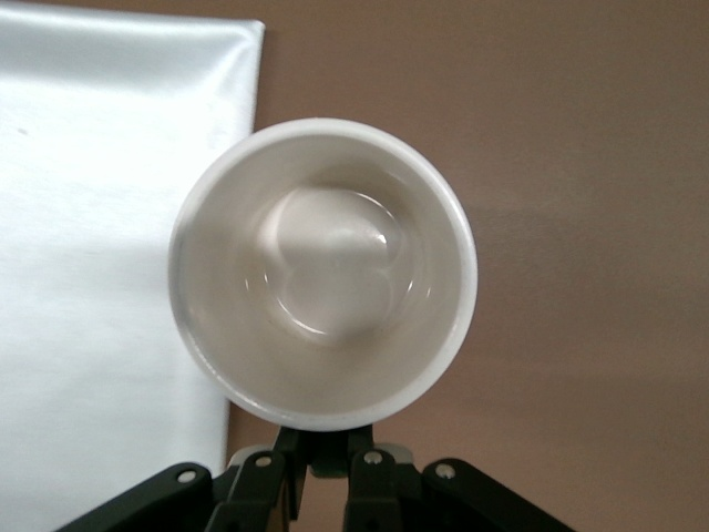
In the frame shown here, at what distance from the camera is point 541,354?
26.3 centimetres

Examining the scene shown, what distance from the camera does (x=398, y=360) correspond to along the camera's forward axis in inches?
6.66

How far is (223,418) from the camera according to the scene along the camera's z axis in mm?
272

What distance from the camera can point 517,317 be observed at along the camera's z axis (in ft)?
0.862

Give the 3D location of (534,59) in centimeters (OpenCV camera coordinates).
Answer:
(10.7, -12.6, 25.6)

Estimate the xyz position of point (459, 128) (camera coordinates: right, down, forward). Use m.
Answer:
(0.062, -0.085, 0.260)

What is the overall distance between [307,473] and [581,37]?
12.43 inches

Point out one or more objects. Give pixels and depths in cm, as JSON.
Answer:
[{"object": "mug", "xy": [321, 272], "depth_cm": 20.8}, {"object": "cloth", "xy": [101, 221], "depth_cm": 26.9}]

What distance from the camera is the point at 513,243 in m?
0.261

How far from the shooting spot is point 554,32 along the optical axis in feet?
0.837

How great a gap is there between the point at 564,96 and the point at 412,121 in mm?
92

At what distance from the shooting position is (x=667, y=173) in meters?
0.256

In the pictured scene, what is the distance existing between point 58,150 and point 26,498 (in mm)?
226

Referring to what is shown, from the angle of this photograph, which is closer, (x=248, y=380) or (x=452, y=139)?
(x=248, y=380)

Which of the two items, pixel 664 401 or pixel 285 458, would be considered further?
pixel 664 401

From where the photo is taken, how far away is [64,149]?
26.7 cm

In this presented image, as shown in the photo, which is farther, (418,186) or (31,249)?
(31,249)

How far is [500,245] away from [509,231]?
1.0 centimetres
